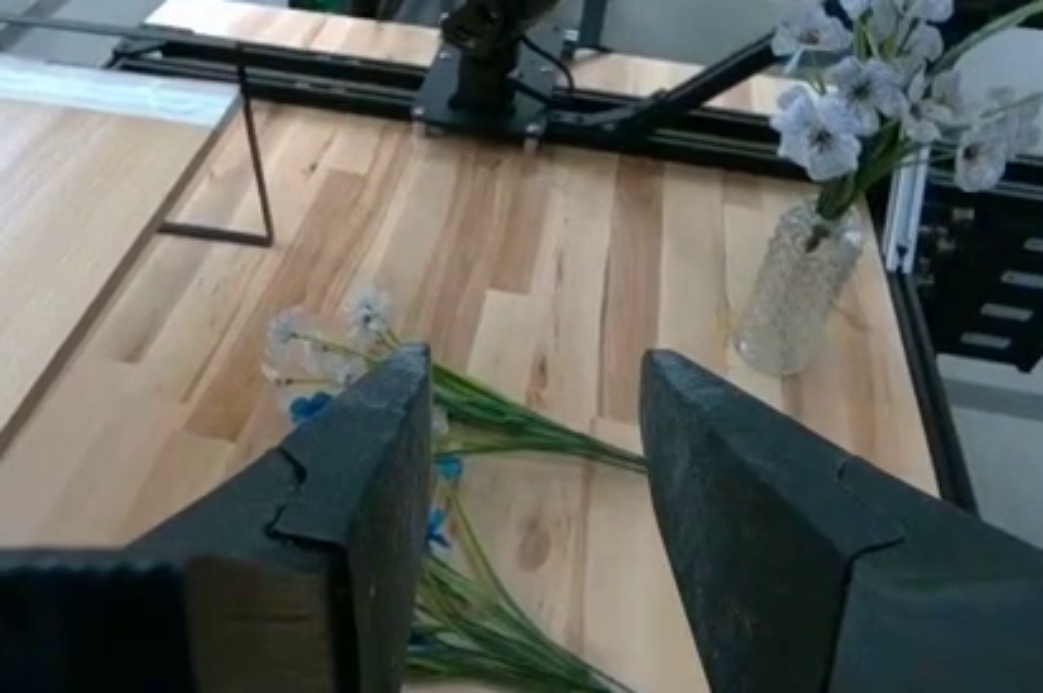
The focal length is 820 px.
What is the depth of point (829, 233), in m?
0.507
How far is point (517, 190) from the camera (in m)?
0.724
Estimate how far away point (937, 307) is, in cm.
79.7
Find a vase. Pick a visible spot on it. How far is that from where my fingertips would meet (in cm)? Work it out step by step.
Where the fingertips would meet: at (549, 392), depth ≈ 11.0 cm
Vase: at (813, 246), depth ≈ 51.1 cm
Ahead = object depth − fingertip depth = 51.1 − 11.0 = 40.1 cm
Right of the fingertips ≈ 20.3 cm
Down from the fingertips ≈ -2.1 cm
Straight-line distance = √(ahead² + right² + down²) = √(40.1² + 20.3² + (-2.1)²) = 45.0 cm
